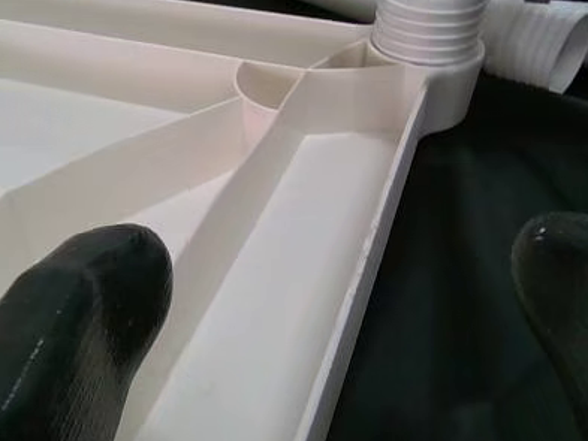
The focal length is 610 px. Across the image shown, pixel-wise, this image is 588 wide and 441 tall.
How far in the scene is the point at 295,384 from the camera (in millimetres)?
170

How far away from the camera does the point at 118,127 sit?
27.0 cm

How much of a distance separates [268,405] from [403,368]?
0.160ft

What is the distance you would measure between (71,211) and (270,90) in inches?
4.03

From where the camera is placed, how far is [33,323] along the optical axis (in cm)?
6.5

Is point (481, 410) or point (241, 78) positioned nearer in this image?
point (481, 410)

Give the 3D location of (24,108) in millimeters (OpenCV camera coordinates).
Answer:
(-127, -53, 284)

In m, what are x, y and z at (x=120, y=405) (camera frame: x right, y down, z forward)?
(-0.024, 0.026, 0.084)

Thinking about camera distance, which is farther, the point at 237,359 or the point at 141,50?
the point at 141,50

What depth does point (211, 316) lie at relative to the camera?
189 millimetres

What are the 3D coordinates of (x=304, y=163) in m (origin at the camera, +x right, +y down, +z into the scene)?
(0.004, -0.023, 0.251)

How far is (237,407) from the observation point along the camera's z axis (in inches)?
6.51

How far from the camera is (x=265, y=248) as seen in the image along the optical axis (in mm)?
210

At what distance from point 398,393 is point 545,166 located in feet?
0.457

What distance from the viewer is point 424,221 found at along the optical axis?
0.241m

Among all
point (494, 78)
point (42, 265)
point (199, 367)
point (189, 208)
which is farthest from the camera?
point (494, 78)

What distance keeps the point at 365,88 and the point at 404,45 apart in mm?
24

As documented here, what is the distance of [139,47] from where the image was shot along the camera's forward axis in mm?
283

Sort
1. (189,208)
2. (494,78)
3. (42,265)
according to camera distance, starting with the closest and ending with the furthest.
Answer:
(42,265), (189,208), (494,78)

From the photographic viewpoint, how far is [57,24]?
1.041 ft

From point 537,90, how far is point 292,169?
154 mm

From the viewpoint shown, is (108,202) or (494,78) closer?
(108,202)

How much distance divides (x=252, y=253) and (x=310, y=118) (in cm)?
8.0
